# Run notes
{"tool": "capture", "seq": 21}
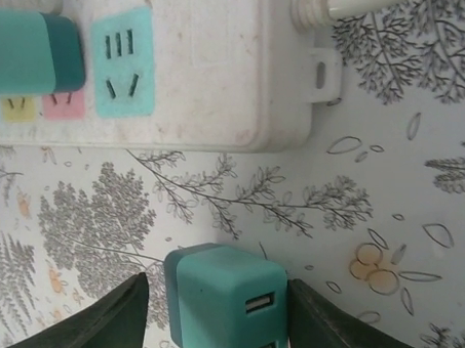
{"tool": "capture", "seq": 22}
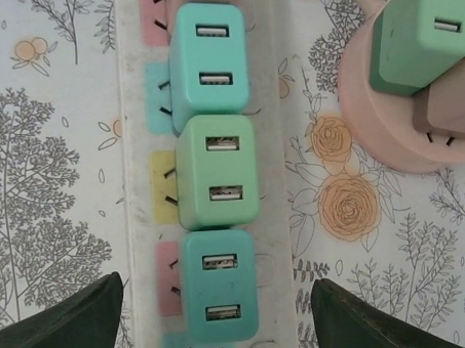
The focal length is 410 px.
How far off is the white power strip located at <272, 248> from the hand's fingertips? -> 54 mm.
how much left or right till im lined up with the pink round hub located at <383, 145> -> Right by 92 mm.
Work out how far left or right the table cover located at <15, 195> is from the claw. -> Left by 102 mm.
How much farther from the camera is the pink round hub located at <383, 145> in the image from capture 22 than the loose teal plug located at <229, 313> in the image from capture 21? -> 100 mm.
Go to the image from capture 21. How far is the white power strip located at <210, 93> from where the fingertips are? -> 68 mm.
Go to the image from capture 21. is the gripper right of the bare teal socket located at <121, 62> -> Yep.
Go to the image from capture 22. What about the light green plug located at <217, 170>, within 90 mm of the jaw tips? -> Yep.
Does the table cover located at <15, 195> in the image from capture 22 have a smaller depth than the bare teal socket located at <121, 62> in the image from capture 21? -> Nope.
